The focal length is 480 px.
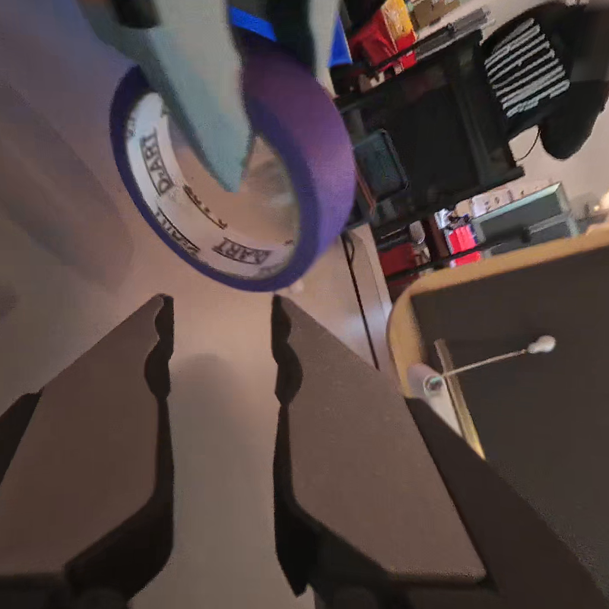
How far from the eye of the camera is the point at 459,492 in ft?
0.253

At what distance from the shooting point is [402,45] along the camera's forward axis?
118.49 inches

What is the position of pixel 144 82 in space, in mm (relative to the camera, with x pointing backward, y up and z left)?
(-160, 74, 55)

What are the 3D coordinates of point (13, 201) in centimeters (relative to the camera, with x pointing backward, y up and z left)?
(-17.5, 4.0, 11.5)

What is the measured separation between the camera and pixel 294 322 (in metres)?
0.120

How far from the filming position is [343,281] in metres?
0.561

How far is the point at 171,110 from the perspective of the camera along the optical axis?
137 millimetres

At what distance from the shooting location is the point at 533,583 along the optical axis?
65 mm

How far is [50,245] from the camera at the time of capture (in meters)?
0.185

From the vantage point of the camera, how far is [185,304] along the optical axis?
26.0cm

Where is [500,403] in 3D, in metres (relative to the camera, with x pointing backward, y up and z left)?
(-0.348, -0.070, -0.128)

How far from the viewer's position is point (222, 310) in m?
0.294
